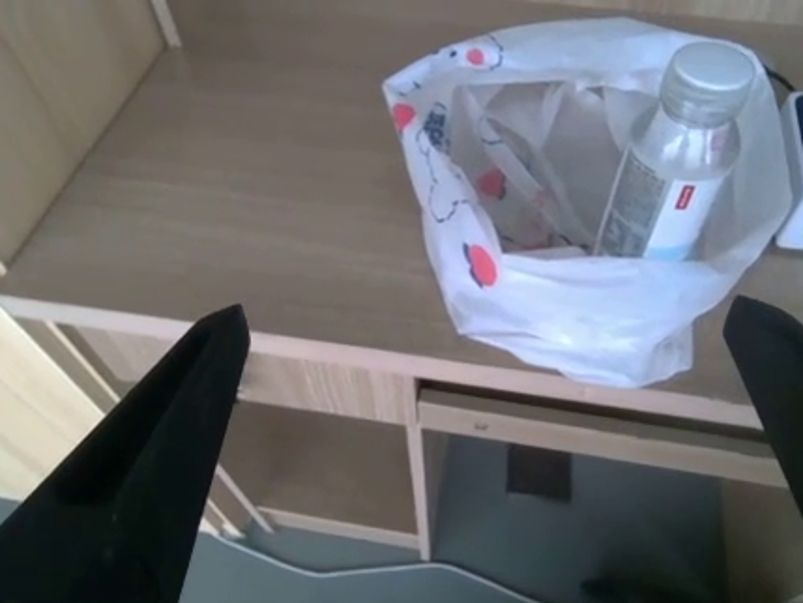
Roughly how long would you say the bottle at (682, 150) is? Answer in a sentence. That's around 0.113 m.
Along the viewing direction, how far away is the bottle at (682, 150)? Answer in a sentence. It's roughly 0.306 m from the lens.
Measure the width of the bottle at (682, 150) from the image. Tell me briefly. 0.053 m wide.
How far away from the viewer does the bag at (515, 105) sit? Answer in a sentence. That's 0.549 m.
